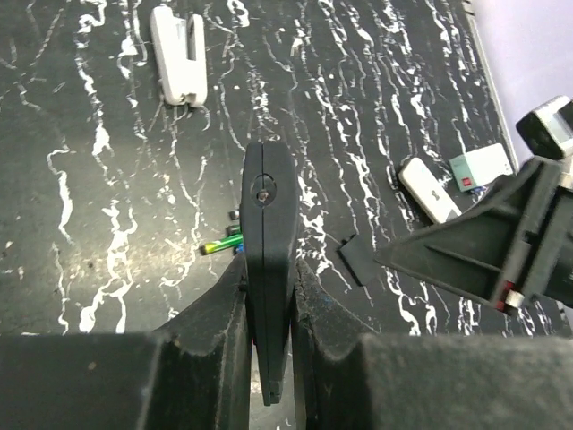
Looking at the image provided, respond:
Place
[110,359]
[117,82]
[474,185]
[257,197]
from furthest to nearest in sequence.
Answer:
1. [474,185]
2. [117,82]
3. [257,197]
4. [110,359]

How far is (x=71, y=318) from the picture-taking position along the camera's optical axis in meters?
0.309

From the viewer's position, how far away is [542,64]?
2.474 ft

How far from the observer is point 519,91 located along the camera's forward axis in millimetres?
792

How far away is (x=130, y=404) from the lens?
0.031 m

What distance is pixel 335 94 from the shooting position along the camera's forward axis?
0.534 metres

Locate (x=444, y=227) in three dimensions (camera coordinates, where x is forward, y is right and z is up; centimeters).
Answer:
(25.9, 10.5, -0.9)

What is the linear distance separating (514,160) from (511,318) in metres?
0.335

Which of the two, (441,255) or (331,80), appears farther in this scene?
(331,80)

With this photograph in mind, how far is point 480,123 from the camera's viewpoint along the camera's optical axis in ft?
2.344

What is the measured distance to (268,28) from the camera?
0.501 m

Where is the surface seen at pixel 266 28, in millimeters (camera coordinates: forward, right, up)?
(500, -26, 241)

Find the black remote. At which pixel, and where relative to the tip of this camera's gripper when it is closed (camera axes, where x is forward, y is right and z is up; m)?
[269, 215], offset (-0.059, 0.001, 0.019)

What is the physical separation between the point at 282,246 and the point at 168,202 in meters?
0.309

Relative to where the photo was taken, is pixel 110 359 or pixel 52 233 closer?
pixel 110 359

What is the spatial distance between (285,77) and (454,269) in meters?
0.338

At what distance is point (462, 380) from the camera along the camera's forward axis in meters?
0.032

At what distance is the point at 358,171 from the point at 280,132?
0.123 m
